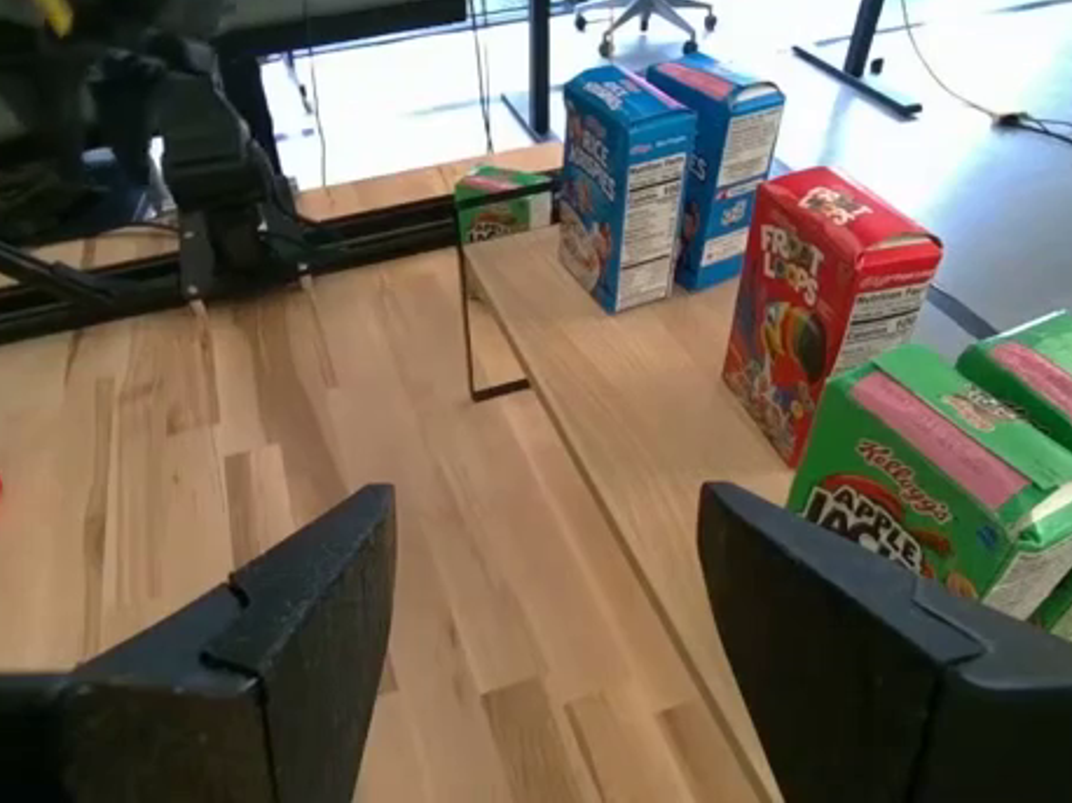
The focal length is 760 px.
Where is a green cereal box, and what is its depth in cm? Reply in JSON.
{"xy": [935, 478], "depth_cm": 21.9}
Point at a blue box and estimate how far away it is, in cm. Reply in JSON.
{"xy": [628, 136], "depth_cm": 38.9}
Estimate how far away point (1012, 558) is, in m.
0.203
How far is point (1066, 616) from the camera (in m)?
0.249
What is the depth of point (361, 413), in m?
0.626
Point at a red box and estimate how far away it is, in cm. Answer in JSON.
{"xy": [841, 256], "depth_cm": 30.2}
